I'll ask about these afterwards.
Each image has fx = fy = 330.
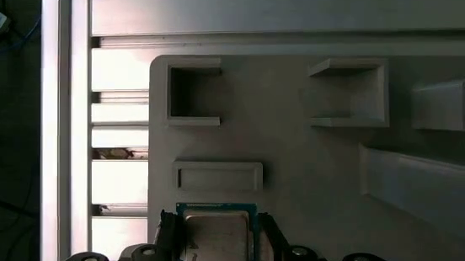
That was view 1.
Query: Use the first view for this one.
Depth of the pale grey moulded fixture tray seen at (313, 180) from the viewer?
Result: Roughly 221 millimetres
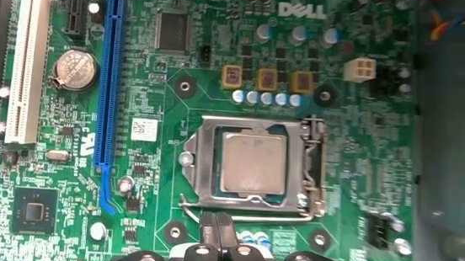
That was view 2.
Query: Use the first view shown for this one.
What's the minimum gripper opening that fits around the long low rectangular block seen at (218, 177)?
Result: Roughly 19 millimetres
